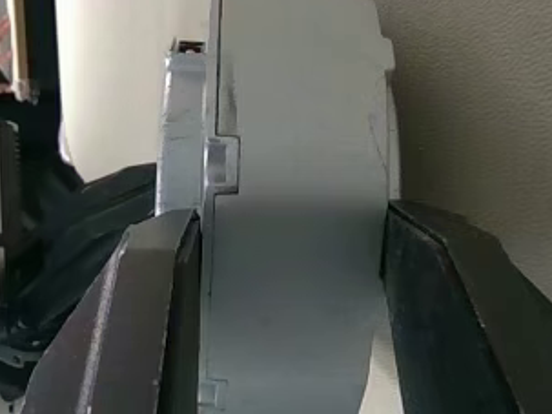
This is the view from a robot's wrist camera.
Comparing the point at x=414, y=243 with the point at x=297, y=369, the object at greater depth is the point at x=297, y=369.
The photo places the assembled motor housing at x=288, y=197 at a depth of 3.8 in.
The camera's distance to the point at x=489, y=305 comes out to 2.9 in.
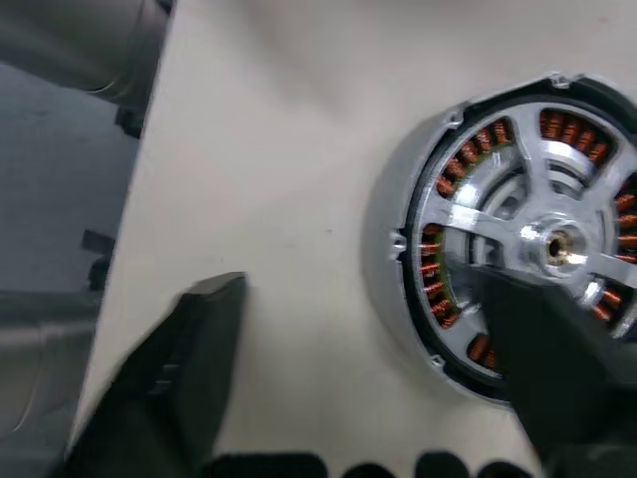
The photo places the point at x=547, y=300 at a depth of 3.0 in.
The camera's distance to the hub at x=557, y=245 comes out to 4.0 in.
